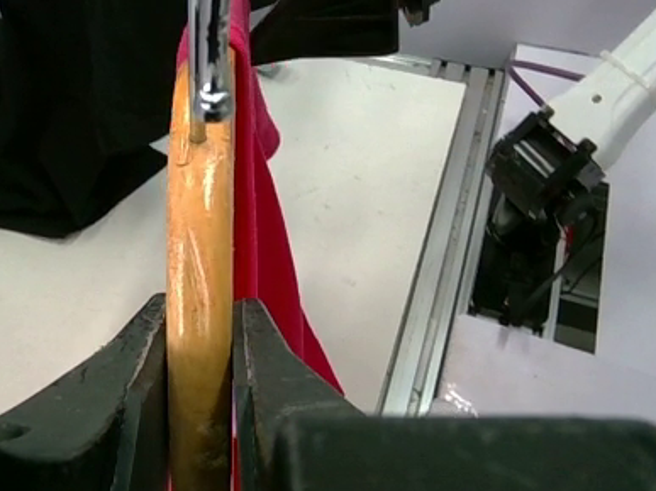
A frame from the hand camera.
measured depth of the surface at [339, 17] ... 334 millimetres
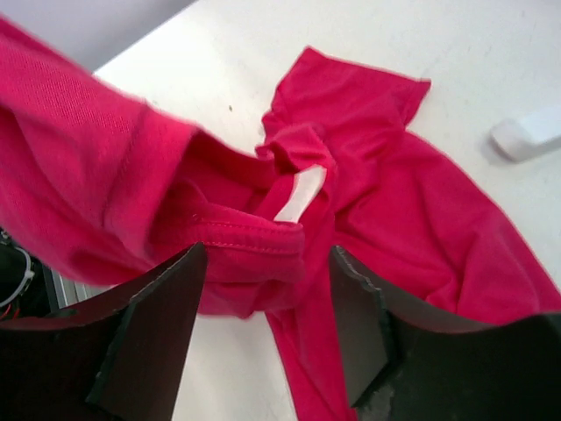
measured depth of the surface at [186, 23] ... 515 millimetres
